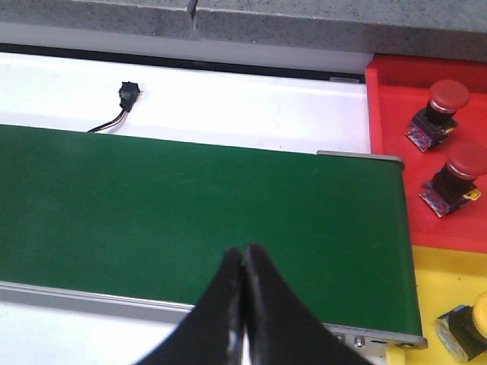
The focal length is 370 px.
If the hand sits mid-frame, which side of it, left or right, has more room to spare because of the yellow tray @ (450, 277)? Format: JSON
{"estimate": "left"}

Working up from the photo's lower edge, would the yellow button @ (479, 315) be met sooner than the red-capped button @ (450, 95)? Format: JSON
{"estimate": "yes"}

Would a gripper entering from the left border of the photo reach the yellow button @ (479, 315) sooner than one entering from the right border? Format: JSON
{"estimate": "no"}

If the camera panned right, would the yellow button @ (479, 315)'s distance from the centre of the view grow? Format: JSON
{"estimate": "no"}

